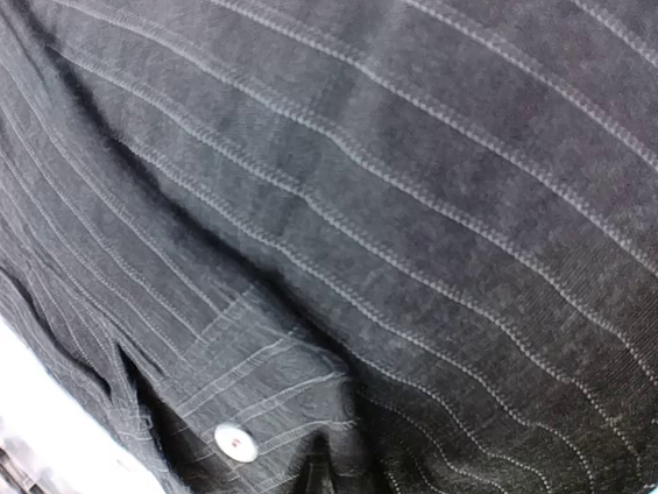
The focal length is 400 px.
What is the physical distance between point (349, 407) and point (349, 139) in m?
0.06

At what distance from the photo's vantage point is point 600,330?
0.212 feet

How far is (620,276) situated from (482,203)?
0.101 feet

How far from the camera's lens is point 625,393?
0.217 feet

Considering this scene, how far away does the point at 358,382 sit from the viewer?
8.8 centimetres

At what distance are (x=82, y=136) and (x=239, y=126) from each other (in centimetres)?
5.3

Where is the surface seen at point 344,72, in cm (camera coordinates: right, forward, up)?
(0.3, 6.6, 3.1)

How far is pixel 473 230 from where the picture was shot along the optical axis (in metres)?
0.07

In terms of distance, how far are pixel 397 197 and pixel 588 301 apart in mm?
42

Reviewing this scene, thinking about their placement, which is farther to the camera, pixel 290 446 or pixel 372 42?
pixel 290 446

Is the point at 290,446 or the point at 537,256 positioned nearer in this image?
the point at 537,256

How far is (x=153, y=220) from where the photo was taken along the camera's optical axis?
0.09 meters

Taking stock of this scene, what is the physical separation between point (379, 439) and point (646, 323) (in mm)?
68

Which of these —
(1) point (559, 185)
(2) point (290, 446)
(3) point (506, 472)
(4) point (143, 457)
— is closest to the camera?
(1) point (559, 185)

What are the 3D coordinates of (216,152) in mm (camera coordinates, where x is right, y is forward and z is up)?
(-24, 80, 20)

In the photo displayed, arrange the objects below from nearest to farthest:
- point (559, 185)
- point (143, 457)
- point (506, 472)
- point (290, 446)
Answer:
point (559, 185)
point (506, 472)
point (290, 446)
point (143, 457)

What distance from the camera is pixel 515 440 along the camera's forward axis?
7.9 centimetres

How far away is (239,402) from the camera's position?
10.6 centimetres

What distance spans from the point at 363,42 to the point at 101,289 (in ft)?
0.34

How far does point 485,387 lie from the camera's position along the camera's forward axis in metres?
0.08

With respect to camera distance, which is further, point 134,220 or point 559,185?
point 134,220

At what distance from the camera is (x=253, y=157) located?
77 mm

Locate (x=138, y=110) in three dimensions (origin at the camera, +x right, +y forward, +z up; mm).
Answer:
(-46, 85, 33)
